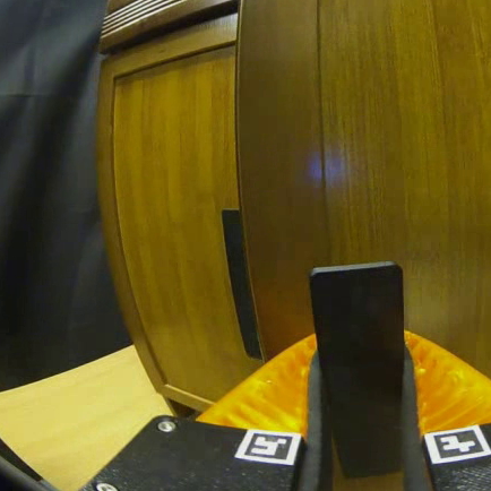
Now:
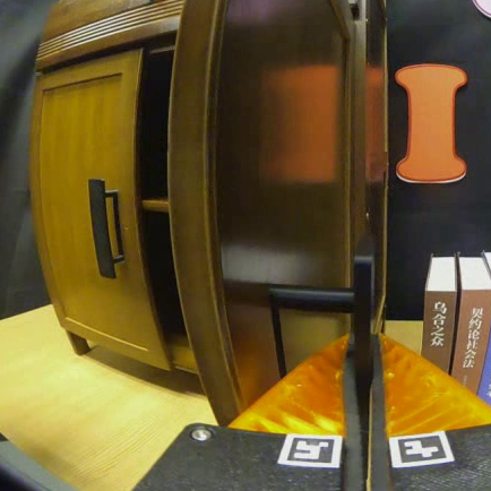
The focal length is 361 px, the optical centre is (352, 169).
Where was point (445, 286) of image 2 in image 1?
out of view
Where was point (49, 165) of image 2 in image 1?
[138, 183]
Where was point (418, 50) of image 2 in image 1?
out of view
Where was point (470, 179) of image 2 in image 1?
out of view
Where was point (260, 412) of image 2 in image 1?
on the gripper
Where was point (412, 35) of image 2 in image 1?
out of view
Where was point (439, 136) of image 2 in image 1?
out of view
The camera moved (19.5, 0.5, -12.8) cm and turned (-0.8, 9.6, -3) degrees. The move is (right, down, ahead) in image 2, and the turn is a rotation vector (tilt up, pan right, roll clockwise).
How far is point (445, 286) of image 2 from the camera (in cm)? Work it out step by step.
In image 1: out of view, so can't triangulate
Depth ≈ 37.6 cm
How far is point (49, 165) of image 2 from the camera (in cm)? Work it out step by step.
In image 1: (138, 183)
Lens distortion: too large to triangulate
Depth ≈ 40.7 cm
